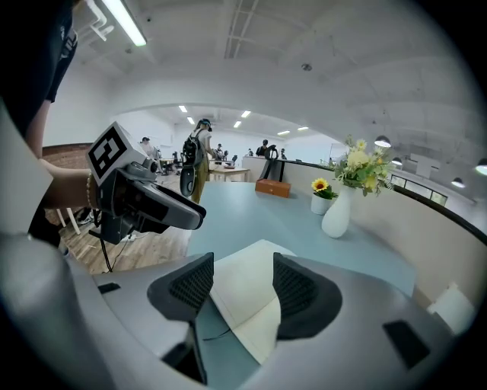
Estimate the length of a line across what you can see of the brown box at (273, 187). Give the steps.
Physical size: about 24.0 cm
Edges: (255, 184), (289, 190)
Apparent size = sqrt((289 - 255)^2 + (190 - 184)^2) = 35 px
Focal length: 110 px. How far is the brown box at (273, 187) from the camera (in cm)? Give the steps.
Depth = focal length * physical size / apparent size = 110 * 24.0 / 35 = 75.4 cm
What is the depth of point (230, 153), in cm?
521.7
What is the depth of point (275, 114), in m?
2.410
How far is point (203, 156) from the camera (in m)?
1.598
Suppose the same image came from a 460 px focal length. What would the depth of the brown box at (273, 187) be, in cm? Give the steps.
Depth = focal length * physical size / apparent size = 460 * 24.0 / 35 = 315.4 cm
